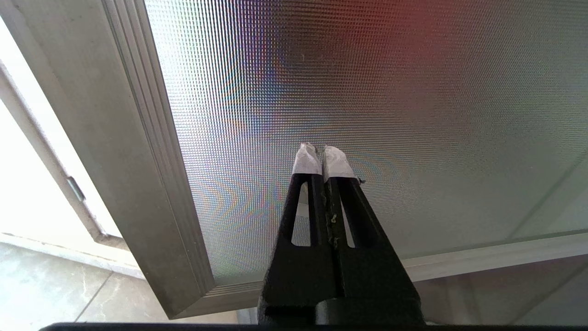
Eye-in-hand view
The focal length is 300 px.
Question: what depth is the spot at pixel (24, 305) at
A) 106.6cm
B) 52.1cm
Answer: A)

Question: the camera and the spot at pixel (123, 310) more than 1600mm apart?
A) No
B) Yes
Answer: A)

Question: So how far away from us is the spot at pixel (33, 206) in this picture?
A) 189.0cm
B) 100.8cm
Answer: B)

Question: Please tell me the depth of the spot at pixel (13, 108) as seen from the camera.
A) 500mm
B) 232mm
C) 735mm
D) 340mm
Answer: C)

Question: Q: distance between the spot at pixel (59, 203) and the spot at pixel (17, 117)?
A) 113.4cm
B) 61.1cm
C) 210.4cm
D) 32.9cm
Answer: D)

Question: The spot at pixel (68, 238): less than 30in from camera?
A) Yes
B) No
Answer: B)

